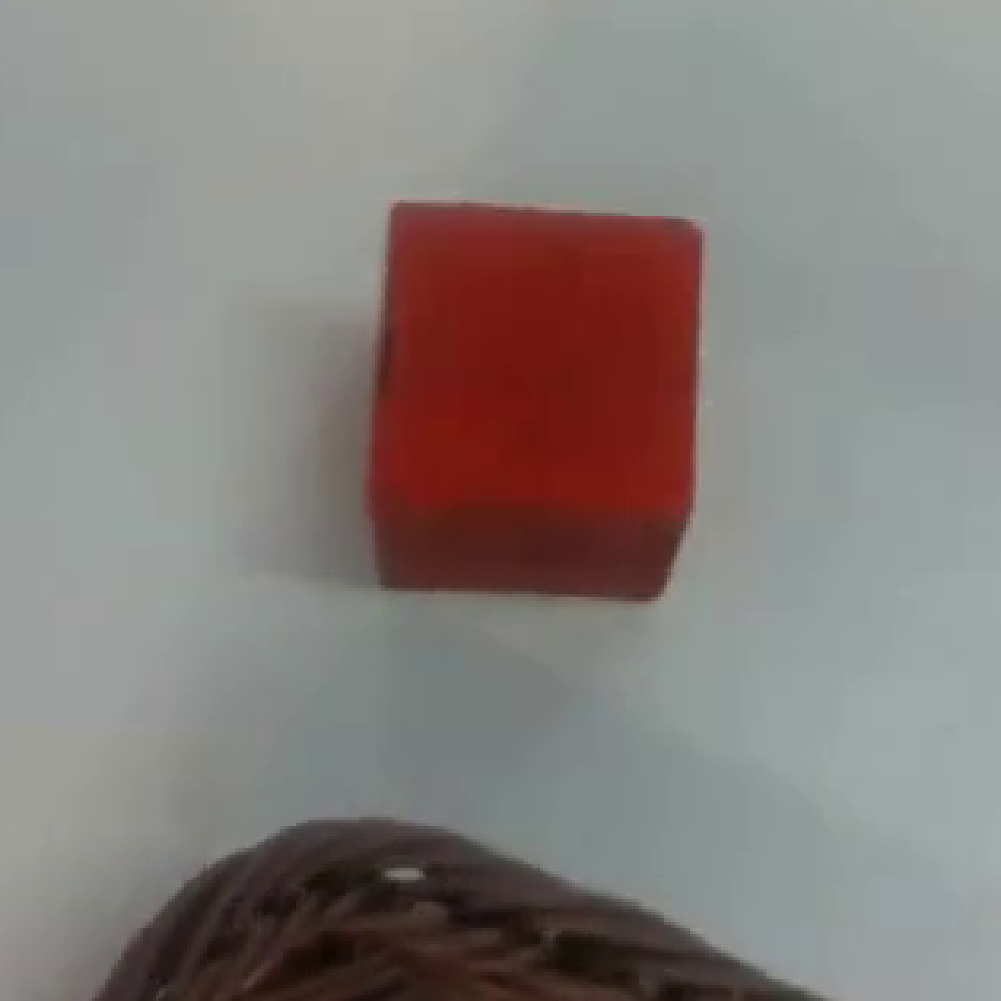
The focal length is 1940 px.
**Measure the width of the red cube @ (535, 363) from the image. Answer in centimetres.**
4.7

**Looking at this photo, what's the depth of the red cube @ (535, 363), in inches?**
11.4

